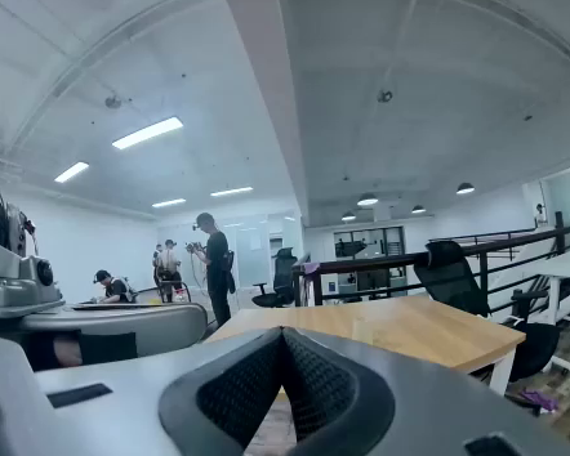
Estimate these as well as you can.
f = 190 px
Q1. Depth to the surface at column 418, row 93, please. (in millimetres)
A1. 2451 mm

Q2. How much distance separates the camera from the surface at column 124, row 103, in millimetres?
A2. 2314 mm

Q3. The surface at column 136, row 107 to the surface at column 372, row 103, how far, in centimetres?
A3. 391.1 cm

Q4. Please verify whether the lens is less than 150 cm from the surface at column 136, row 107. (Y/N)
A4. N

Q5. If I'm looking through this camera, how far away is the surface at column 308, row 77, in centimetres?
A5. 236.8 cm

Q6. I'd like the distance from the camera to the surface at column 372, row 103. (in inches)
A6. 110.8 in

